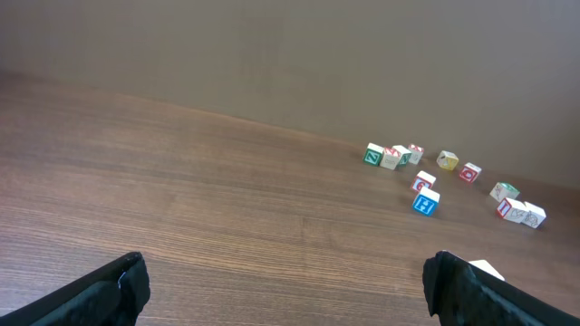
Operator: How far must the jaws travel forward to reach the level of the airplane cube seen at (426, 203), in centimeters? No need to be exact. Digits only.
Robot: 31
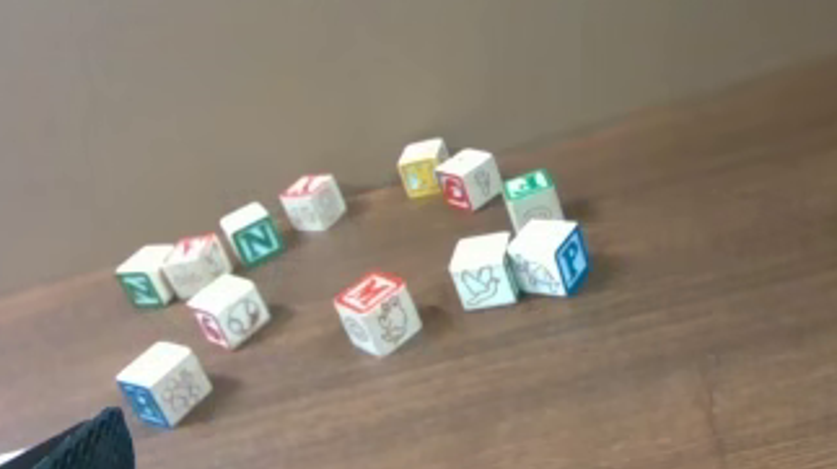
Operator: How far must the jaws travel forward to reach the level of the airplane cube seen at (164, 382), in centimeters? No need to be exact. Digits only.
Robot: 27
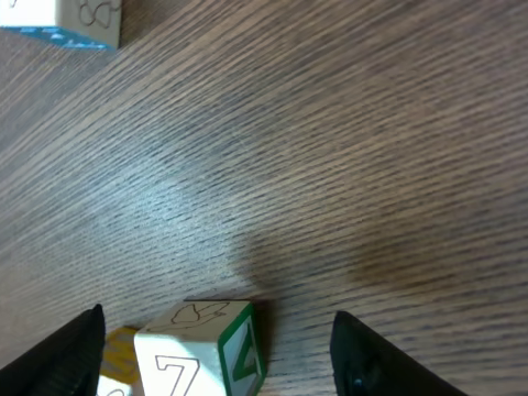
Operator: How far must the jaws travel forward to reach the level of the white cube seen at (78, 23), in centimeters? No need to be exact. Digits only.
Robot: 6
